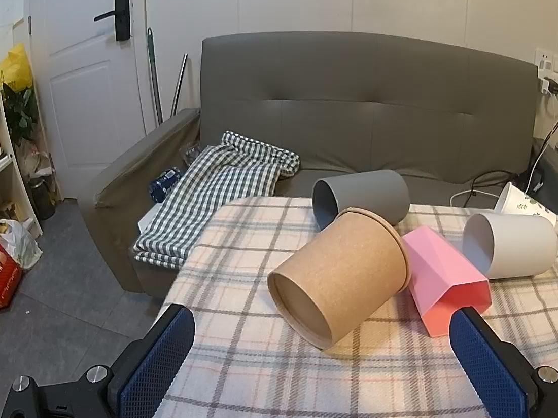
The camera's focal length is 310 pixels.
With an aperture of 4 centimetres, is the gripper wide enough for the brown paper cup @ (353,267)? no
In which horizontal direction must the grey cup @ (381,191) be translated to be centred in the frame? left
The checked cloth @ (243,166) is the target. Which way does the brown paper cup @ (353,267) have to move in the image to reach it, right or left? left
vertically in the picture, does the checked cloth @ (243,166) go down or up to reach the brown paper cup @ (353,267)? down
Camera-relative depth: does the grey cup @ (381,191) move closer or farther to get to the brown paper cup @ (353,267)? closer
From the camera's point of view, does the checked cloth @ (243,166) need to move closer or farther to get to the brown paper cup @ (353,267)? closer
